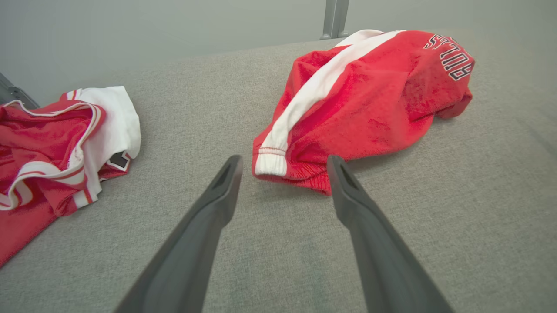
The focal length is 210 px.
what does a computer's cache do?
it keeps often-used data close at hand so it can be fetched faster.

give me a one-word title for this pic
laundry

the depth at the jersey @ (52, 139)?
0.184 meters

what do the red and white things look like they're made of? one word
fabric

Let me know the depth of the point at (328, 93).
0.176 meters

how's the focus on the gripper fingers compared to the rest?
a bit soft and blurry

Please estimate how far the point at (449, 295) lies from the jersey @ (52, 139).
0.353 meters

